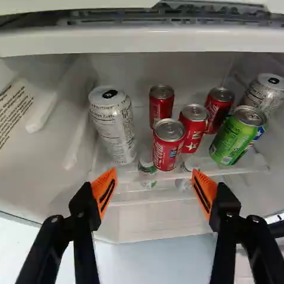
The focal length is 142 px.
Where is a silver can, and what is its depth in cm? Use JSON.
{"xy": [265, 93], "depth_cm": 23.5}
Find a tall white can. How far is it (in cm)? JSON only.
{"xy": [114, 127], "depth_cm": 22.4}
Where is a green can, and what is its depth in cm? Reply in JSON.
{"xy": [234, 137], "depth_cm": 25.0}
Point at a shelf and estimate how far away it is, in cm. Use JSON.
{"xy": [243, 163], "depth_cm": 31.7}
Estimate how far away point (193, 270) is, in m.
0.499
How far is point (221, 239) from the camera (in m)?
0.097
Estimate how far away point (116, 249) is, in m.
0.526
